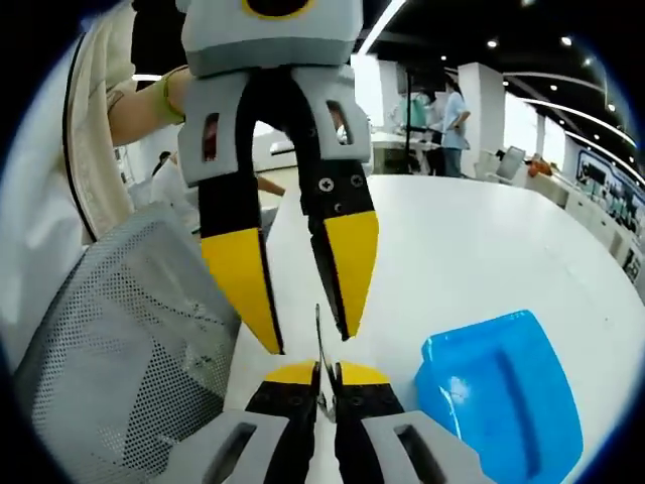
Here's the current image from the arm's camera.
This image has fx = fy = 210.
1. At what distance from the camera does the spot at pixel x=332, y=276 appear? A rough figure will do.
The camera is 0.08m from the spot at pixel x=332, y=276.
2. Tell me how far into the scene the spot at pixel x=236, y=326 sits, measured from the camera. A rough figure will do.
It's roughly 0.22m from the lens.
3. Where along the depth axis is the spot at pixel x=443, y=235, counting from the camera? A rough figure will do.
Maybe 0.32m.
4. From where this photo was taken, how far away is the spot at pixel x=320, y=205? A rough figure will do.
It's 0.07m away.
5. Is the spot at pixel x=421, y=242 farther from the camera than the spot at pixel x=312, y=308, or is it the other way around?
The spot at pixel x=421, y=242 is deeper.
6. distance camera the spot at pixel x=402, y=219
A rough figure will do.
The spot at pixel x=402, y=219 sits about 0.37m away.
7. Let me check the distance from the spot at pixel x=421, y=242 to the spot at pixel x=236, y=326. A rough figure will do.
Approximately 0.29m.
